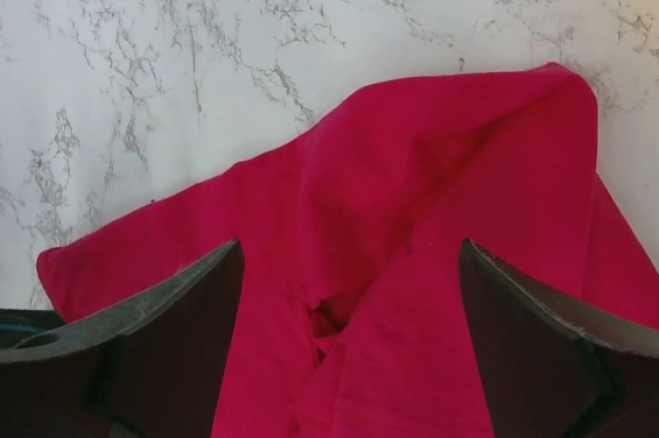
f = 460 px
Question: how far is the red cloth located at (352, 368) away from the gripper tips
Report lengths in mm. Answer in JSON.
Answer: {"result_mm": 129}

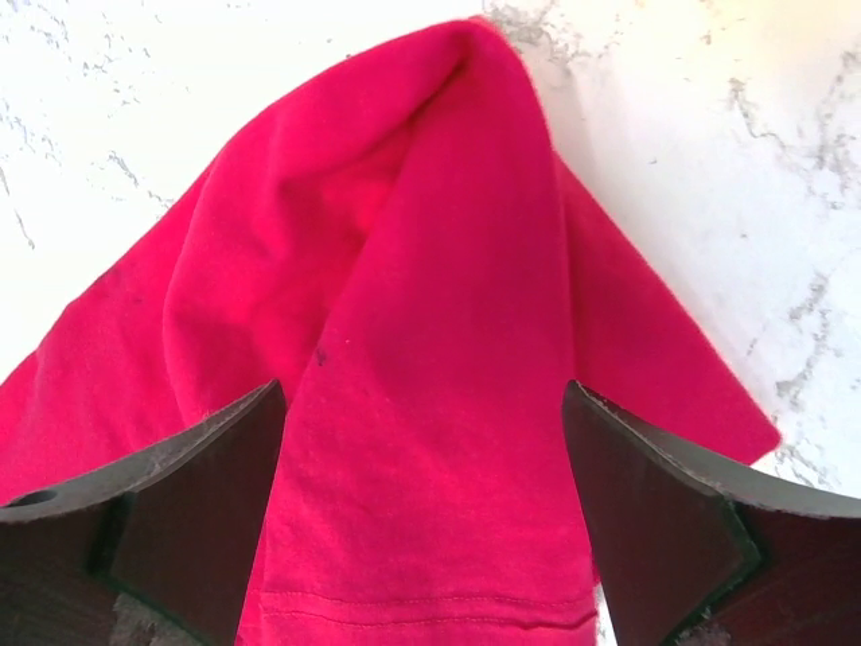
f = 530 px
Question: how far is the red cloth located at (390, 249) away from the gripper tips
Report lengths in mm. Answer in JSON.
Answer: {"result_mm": 66}

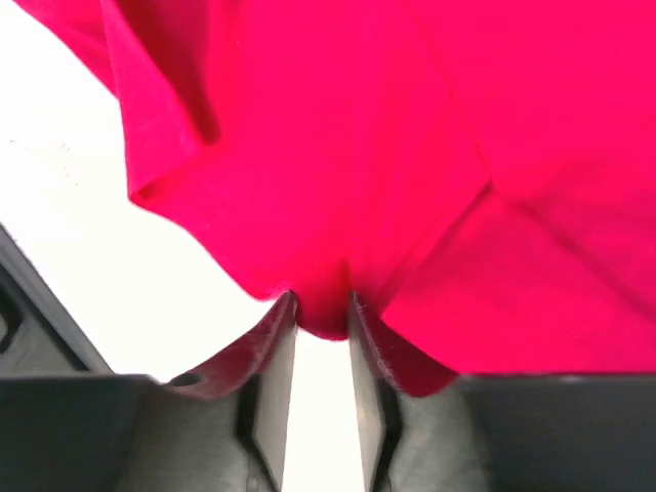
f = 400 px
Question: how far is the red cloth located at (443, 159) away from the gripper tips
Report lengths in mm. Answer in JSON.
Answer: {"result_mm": 68}

